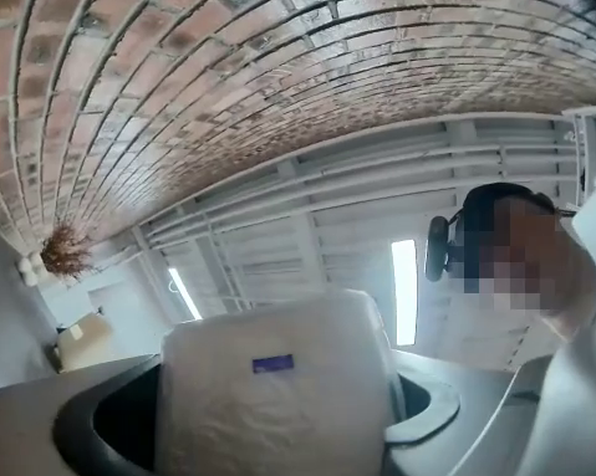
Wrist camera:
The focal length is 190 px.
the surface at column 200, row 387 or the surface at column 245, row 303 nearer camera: The surface at column 200, row 387.
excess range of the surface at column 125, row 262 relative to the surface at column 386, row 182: 1.0 m.
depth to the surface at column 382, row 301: 2.1 m.
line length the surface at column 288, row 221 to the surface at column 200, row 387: 2.1 m.
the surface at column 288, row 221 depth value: 2.1 m.
